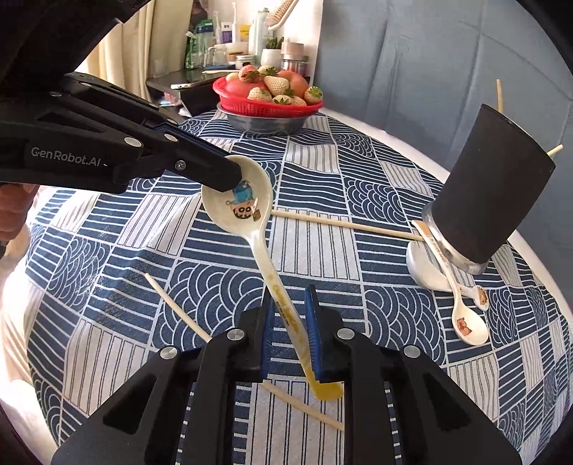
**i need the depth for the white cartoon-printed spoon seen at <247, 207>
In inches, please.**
4.9

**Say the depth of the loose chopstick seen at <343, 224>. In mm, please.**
200

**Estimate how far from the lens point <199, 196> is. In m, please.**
0.208

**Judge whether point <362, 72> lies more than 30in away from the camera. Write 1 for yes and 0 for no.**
0

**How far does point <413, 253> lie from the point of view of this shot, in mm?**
147

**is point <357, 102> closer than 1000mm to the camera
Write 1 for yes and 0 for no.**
1

